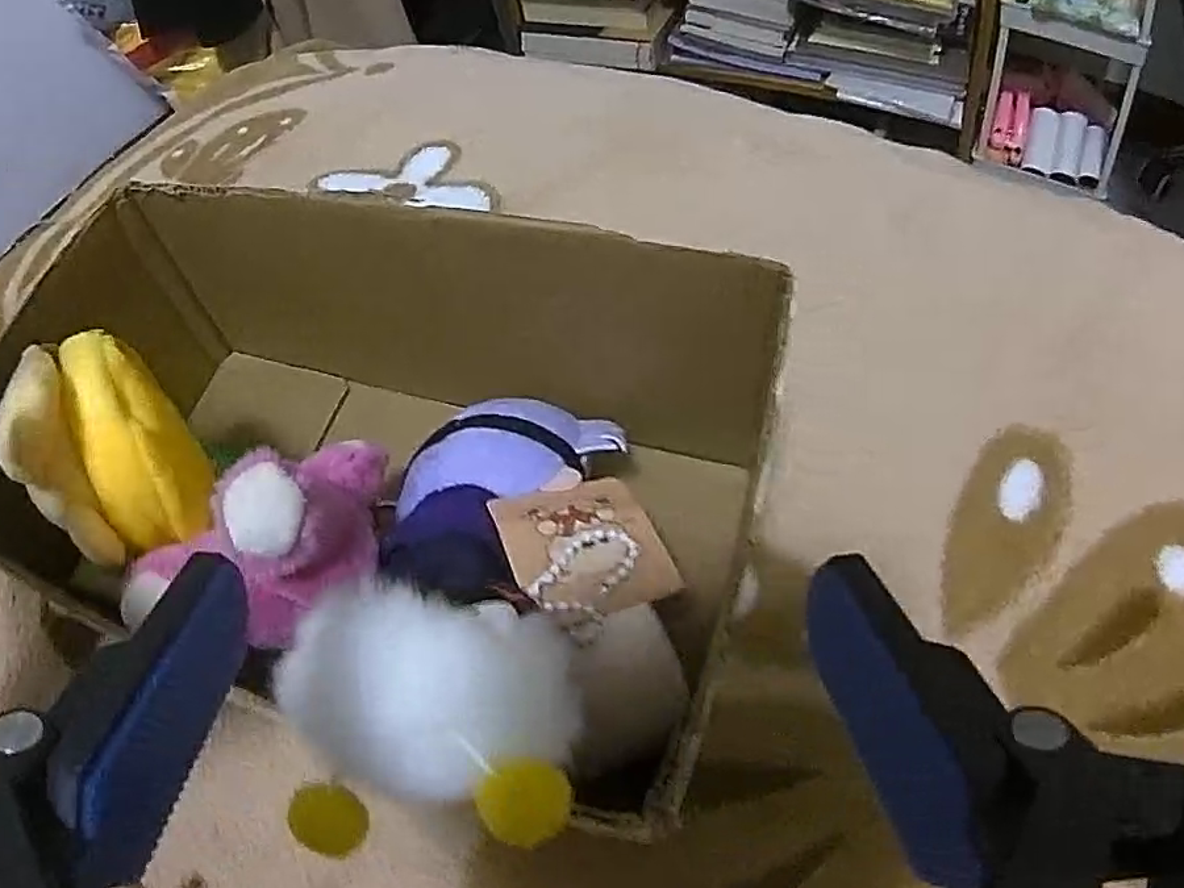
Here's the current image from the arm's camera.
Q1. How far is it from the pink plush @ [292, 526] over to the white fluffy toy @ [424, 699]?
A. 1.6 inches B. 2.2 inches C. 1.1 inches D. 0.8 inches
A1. B

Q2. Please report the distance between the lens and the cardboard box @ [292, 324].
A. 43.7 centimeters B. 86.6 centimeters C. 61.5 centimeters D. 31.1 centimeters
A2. D

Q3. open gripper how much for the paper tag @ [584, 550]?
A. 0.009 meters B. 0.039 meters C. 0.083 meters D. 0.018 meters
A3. B

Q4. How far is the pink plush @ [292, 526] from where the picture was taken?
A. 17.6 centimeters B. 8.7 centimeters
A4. A

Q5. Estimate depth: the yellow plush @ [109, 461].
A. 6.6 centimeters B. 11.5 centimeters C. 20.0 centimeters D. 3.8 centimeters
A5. C

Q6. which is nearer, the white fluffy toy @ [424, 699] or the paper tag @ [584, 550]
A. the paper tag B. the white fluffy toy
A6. B

